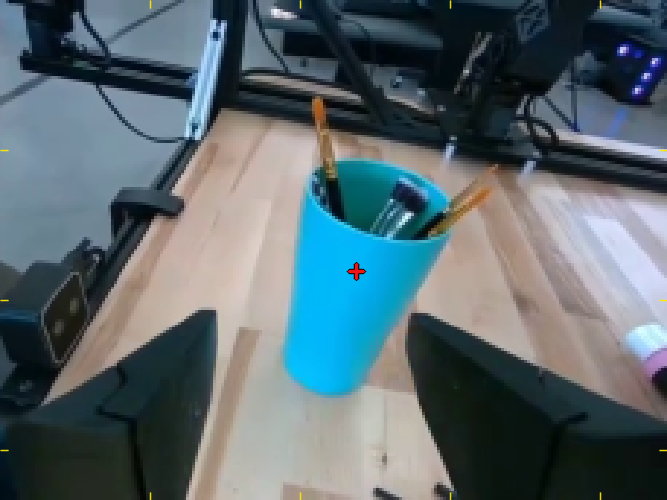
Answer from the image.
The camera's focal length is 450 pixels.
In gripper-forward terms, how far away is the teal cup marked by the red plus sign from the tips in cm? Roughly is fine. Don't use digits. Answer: ten centimetres
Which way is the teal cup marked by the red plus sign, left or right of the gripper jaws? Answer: right
